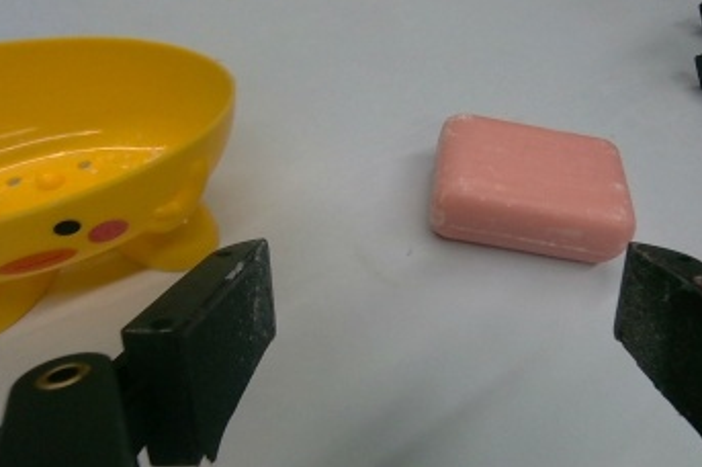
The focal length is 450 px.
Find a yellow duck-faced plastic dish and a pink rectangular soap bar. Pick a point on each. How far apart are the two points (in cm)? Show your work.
Yellow duck-faced plastic dish: at (64, 160), depth: about 15.0 cm
Pink rectangular soap bar: at (529, 189), depth: about 16.7 cm
Offset in the image plane: about 16.3 cm
Depth offset = 16.7 - 15.0 = 1.7 cm
Total distance = sqrt(offset in the image plane^2 + depth offset^2) = sqrt(16.3^2 + 1.7^2) = 16.4 cm
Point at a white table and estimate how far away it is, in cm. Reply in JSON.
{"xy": [377, 386], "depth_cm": 14.6}
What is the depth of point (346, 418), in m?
0.138
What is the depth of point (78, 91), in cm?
14.8
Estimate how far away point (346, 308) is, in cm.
16.1
